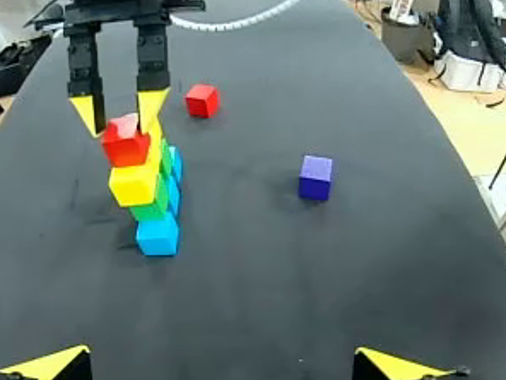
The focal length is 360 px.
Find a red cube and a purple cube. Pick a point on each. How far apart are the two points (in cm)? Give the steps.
Red cube: pixel (125, 144), depth: about 26.8 cm
Purple cube: pixel (315, 178), depth: about 33.0 cm
Offset across the image: about 16.4 cm
Depth offset = 33.0 - 26.8 = 6.2 cm
Straight-line distance = sqrt(offset across the image^2 + depth offset^2) = sqrt(16.4^2 + 6.2^2) = 17.5 cm
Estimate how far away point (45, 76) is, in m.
0.625
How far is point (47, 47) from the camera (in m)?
2.174
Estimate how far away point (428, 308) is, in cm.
26.8
